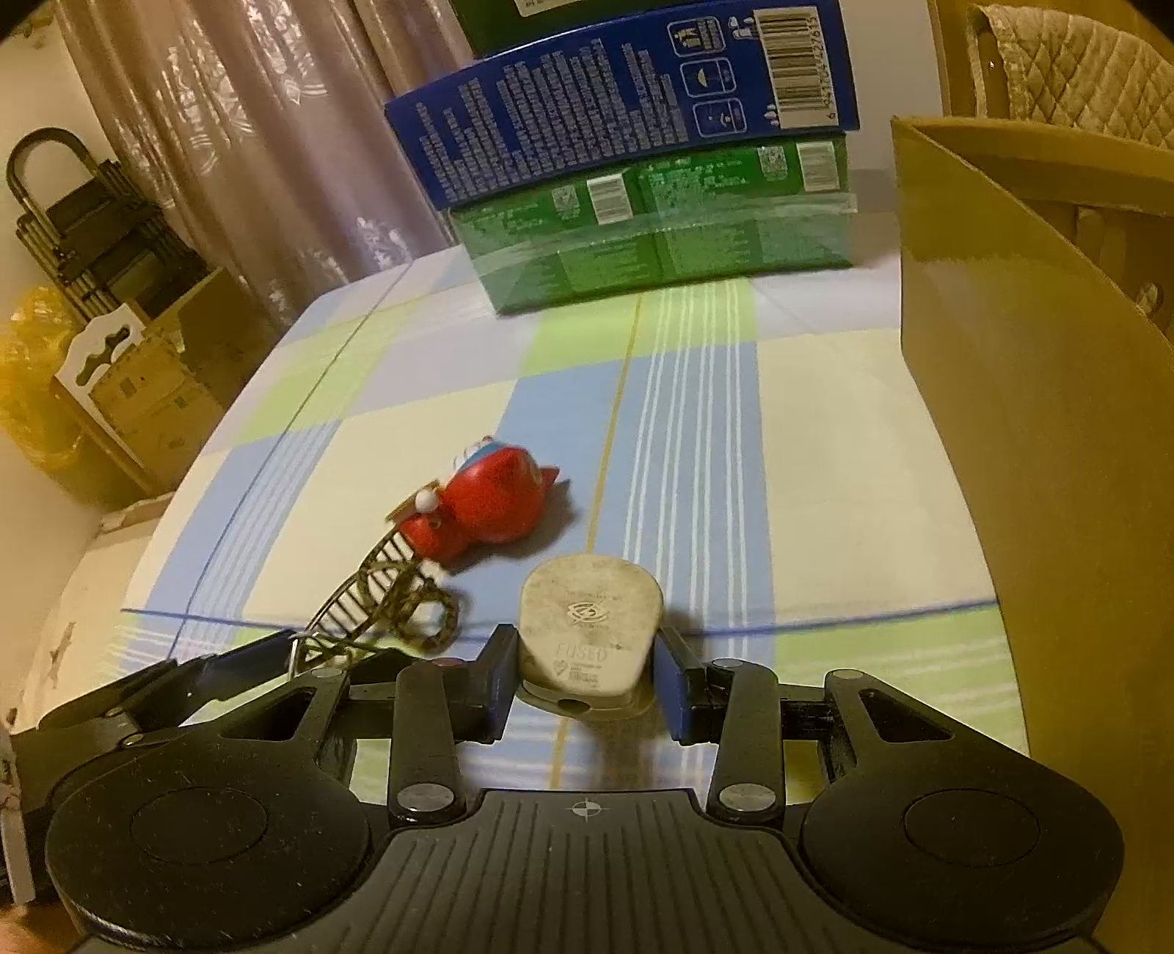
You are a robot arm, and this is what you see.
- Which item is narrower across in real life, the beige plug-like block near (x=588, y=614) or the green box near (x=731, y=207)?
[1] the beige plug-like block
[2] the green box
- [1] the beige plug-like block
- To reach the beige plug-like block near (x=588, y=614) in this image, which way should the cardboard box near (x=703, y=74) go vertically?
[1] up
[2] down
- [2] down
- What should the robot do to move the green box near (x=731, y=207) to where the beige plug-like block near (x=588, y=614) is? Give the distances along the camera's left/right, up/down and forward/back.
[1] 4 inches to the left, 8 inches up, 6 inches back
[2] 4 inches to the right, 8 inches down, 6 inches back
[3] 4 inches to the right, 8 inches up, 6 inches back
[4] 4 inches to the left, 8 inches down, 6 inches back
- [4] 4 inches to the left, 8 inches down, 6 inches back
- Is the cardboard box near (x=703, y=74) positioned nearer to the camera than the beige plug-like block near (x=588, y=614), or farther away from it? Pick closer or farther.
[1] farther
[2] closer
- [1] farther
